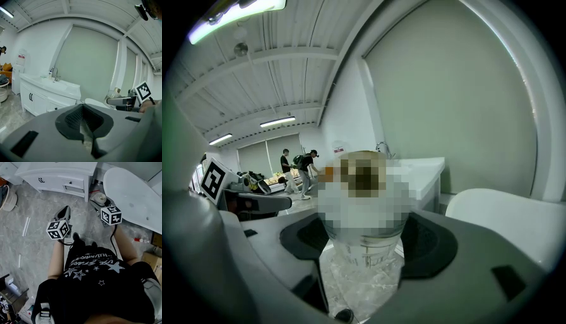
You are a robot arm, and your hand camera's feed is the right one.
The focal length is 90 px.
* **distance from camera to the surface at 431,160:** 73 cm
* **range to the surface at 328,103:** 282 cm
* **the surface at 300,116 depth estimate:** 345 cm
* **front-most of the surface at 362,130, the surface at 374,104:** the surface at 374,104
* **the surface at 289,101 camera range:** 227 cm
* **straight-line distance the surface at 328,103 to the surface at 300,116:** 167 cm
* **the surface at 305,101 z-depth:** 259 cm
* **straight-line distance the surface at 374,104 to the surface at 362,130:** 44 cm
